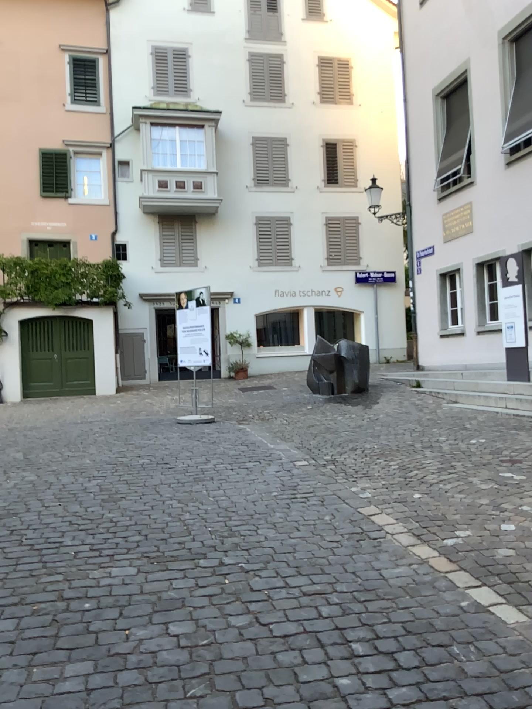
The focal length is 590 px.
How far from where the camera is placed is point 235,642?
2617 mm

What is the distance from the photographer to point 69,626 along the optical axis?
2822 mm

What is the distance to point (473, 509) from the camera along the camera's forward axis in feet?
14.1

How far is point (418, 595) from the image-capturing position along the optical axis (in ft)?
10.0

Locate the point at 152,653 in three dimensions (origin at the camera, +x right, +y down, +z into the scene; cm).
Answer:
(-49, 133, 254)

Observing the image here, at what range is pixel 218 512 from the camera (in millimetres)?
4609

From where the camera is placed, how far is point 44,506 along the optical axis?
16.2ft

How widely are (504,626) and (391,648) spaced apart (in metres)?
0.59

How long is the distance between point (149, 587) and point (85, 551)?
2.54 ft

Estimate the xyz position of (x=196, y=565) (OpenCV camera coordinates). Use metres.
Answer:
(-0.41, 1.31, 3.52)

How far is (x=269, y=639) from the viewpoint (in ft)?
8.66

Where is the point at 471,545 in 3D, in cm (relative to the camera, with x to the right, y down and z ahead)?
(129, 124, 367)

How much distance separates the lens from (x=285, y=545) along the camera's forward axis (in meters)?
3.83

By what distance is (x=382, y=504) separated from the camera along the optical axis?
460 cm
